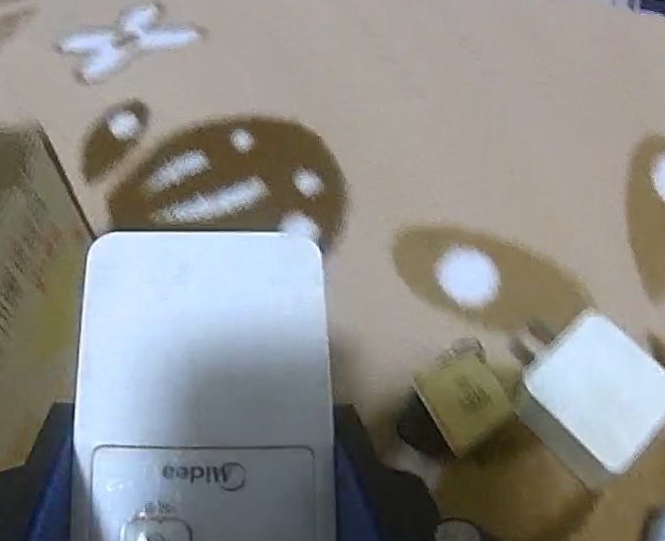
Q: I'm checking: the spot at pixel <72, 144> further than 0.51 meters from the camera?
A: nope
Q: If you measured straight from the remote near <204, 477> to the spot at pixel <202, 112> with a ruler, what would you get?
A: 0.263 meters
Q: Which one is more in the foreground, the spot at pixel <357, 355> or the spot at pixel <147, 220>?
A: the spot at pixel <357, 355>
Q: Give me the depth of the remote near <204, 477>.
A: 0.097 meters
